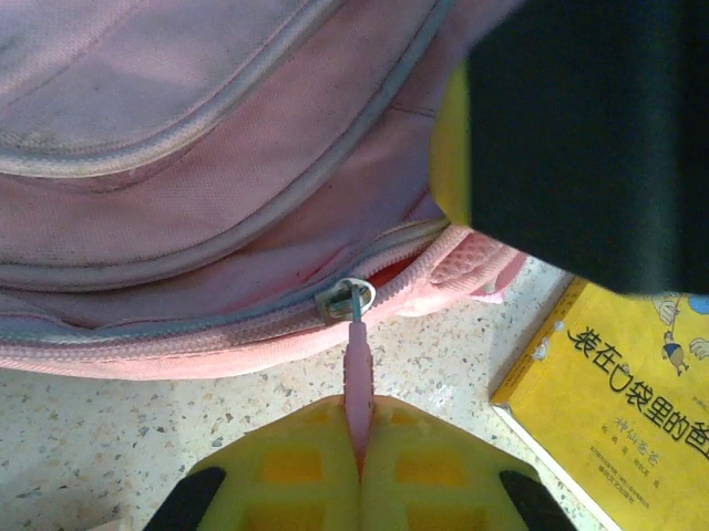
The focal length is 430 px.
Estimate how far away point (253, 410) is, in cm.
16.8
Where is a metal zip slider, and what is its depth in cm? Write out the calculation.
Position in the image: (336, 309)
Opposite edges: (321, 316), (371, 284)
Span in the image = √((371 − 321)² + (316 − 284)²) = 59 px
Physical span ≈ 1.3 cm
Depth = focal length × physical span ÷ span in the image = 430 × 1.3 ÷ 59 = 9.5 cm
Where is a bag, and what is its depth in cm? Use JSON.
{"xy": [215, 159], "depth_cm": 12.1}
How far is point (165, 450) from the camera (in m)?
0.156
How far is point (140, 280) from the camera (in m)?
0.117
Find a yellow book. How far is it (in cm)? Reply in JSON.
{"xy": [604, 393], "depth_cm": 21.5}
